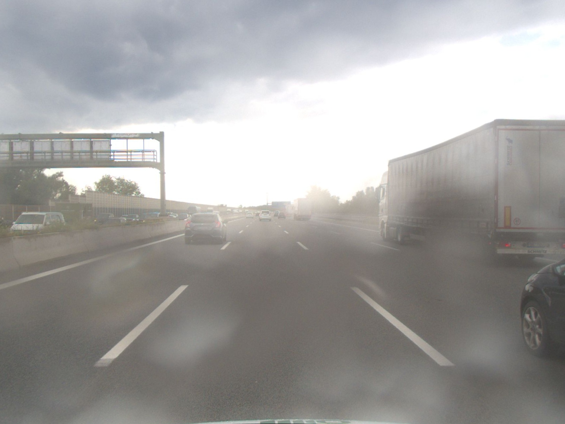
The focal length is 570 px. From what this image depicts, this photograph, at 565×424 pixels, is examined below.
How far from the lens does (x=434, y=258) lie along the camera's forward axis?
1918cm

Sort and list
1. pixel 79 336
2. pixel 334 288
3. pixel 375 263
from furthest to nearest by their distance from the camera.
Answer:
pixel 375 263, pixel 334 288, pixel 79 336

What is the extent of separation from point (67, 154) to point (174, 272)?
4087cm

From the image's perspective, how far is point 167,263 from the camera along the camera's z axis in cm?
1675

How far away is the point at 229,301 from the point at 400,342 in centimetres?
370

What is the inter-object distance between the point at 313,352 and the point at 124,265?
11.0 meters

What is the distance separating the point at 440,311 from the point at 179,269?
789cm

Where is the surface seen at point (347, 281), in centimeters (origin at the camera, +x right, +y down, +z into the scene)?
(142, 147, 1258)

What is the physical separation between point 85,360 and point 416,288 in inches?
294

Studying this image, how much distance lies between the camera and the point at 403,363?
5780mm

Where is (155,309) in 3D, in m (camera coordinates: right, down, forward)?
(-1.98, 1.45, 8.90)

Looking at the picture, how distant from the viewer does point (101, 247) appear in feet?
74.0

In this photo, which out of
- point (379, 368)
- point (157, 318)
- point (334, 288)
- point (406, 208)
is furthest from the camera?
point (406, 208)

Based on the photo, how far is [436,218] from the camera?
21.6m

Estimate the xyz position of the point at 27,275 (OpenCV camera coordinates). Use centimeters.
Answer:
(-600, 143, 1337)

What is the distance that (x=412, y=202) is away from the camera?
2511 cm

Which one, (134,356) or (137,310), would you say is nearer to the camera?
(134,356)

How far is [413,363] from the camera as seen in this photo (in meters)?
5.84

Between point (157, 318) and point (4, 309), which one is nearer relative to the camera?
point (157, 318)

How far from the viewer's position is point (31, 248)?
52.8 ft

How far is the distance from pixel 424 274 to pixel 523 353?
7827 mm

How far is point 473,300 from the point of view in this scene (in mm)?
10024

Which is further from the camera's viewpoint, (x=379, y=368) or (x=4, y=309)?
(x=4, y=309)
